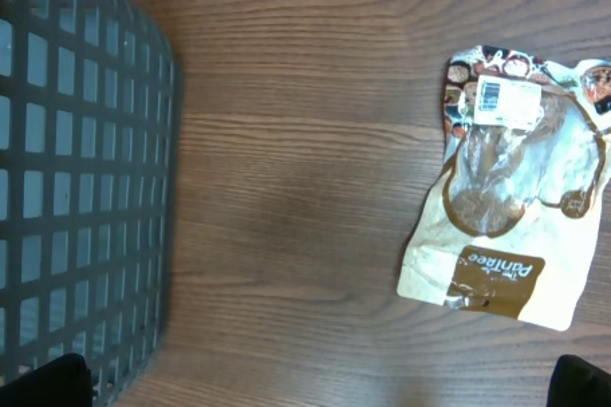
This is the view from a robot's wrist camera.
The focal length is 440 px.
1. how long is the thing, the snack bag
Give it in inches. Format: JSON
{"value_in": 8.8}
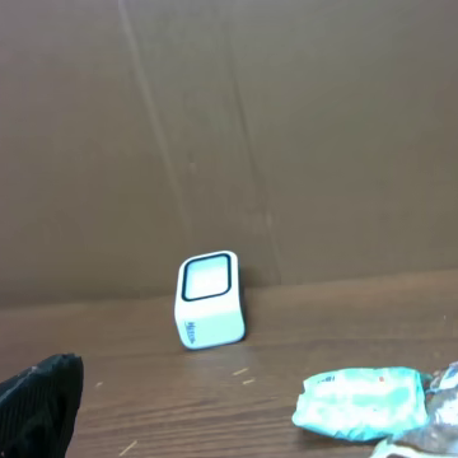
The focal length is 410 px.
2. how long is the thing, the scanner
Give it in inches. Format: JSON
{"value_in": 5.5}
